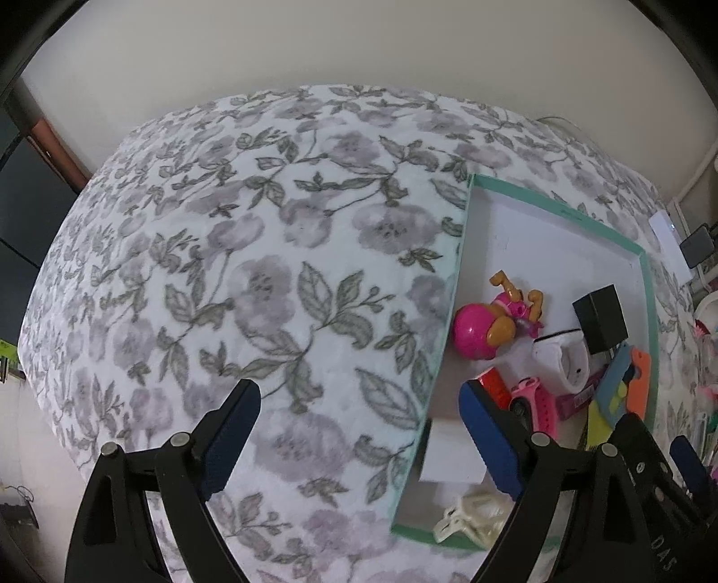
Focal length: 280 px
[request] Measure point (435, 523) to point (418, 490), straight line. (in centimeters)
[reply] 3.3
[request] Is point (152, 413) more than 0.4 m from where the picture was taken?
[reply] No
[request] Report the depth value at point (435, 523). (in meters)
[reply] 0.149
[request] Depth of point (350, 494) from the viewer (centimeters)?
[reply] 16.5
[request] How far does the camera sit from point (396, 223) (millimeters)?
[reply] 239
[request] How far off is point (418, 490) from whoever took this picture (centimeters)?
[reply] 16.0
